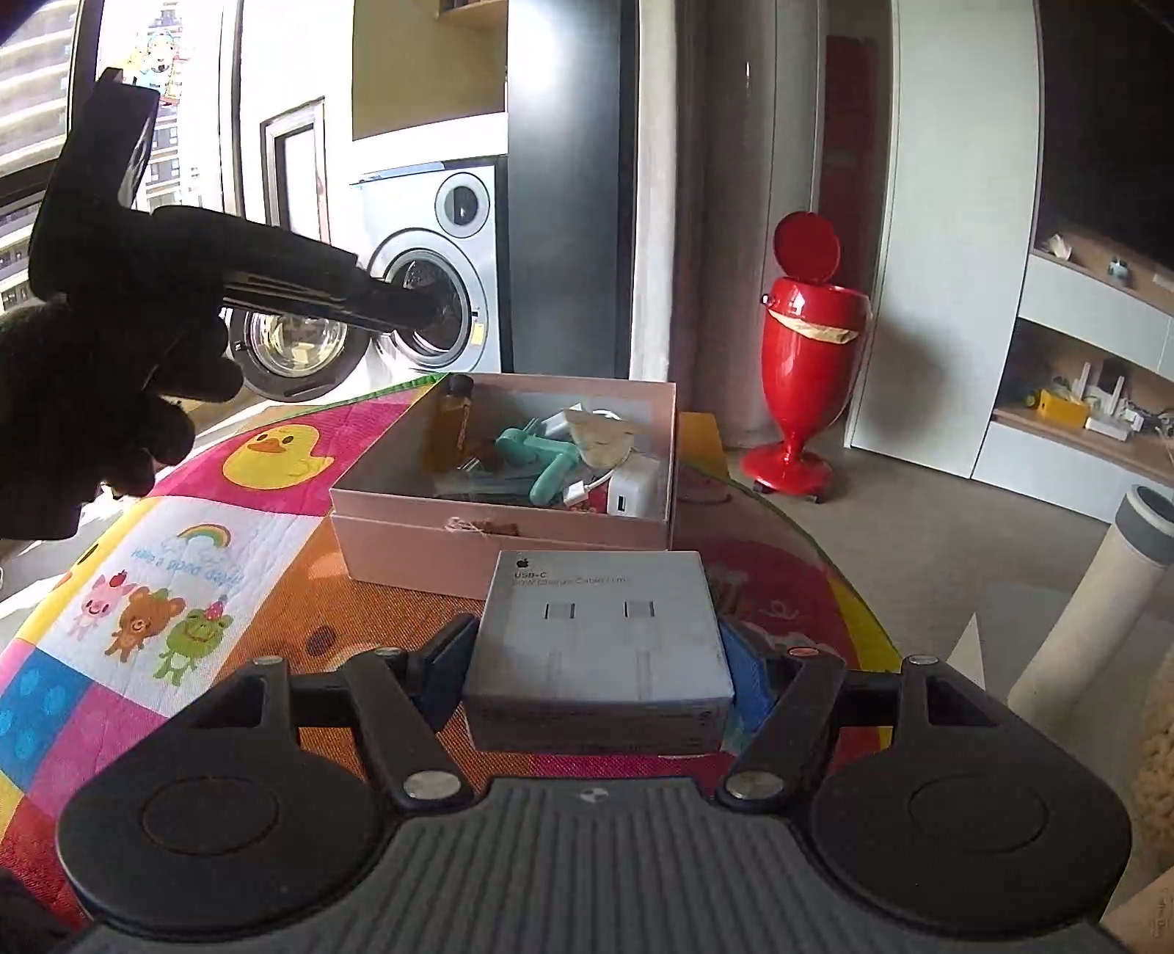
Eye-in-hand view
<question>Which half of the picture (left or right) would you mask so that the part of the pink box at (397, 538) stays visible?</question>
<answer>Right</answer>
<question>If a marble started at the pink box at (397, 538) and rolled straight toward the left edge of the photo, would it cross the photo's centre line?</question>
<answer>No</answer>
